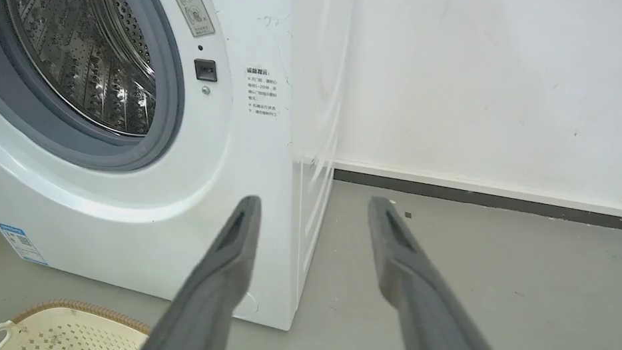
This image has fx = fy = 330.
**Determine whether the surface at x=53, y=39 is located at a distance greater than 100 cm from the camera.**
No.

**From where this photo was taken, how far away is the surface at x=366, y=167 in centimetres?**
94.6 cm.

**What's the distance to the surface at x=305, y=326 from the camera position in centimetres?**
62.0 cm.

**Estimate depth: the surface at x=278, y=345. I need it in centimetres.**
58.7 cm.

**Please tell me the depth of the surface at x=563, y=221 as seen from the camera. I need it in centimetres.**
88.5 cm.

